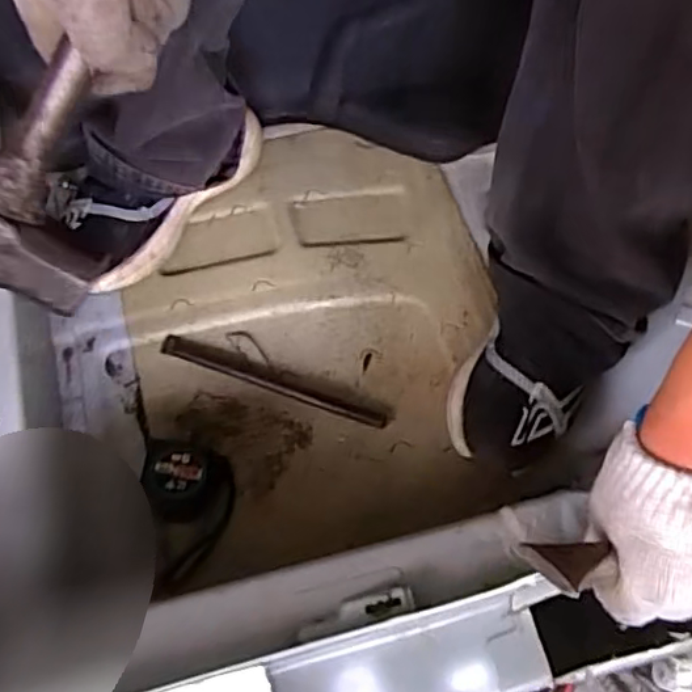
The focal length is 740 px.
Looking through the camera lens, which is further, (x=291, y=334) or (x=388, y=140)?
(x=388, y=140)

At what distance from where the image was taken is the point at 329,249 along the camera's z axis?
2.484 feet

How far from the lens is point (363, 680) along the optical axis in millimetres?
477

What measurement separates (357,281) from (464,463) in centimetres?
21.3

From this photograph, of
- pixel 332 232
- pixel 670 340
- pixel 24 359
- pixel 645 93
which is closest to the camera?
pixel 645 93

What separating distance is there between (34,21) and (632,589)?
17.08 inches

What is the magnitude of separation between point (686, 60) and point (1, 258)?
1.420ft

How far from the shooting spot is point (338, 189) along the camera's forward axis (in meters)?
0.800

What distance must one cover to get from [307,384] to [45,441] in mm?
235

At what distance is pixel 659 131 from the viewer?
49.3cm

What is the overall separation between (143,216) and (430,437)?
0.343 m

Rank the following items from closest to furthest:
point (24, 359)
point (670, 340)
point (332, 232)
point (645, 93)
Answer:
point (645, 93) → point (24, 359) → point (670, 340) → point (332, 232)

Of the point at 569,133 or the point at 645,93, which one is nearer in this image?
the point at 645,93

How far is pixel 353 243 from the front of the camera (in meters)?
0.763

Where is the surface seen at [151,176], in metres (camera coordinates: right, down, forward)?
(-0.180, -0.157, 0.688)

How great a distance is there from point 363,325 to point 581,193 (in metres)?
0.249

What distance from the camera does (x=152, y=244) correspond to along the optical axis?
0.711 metres

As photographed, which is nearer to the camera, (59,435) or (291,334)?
(59,435)

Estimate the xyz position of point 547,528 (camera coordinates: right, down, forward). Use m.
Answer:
(0.145, 0.132, 0.526)

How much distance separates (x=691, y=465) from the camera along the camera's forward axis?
13.71 inches

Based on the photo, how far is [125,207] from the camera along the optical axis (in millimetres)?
710

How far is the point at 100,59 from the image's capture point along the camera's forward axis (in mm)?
386

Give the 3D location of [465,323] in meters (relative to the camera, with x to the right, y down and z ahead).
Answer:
(0.116, -0.022, 0.714)
